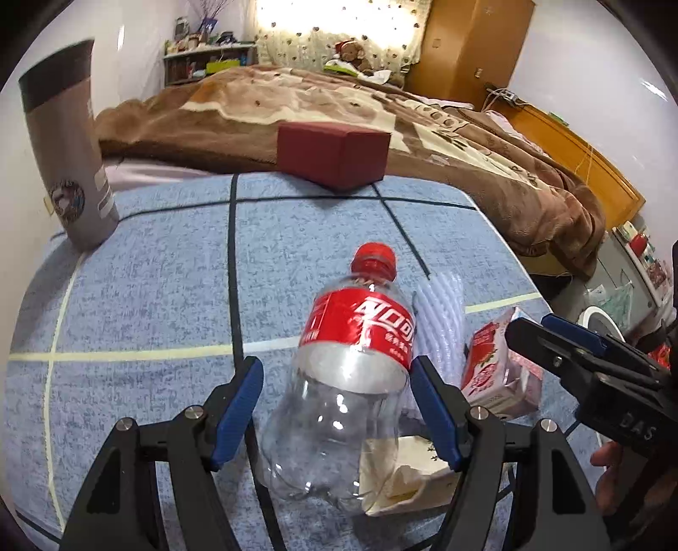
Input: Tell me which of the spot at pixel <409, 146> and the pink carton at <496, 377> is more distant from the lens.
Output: the spot at pixel <409, 146>
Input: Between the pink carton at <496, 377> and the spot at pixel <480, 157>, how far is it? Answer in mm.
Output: 848mm
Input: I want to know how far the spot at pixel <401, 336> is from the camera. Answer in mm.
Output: 115mm
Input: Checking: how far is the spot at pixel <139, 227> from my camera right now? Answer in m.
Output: 0.193m
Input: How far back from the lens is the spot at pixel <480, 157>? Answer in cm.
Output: 68.5cm
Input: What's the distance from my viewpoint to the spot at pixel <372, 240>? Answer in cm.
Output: 23.2cm
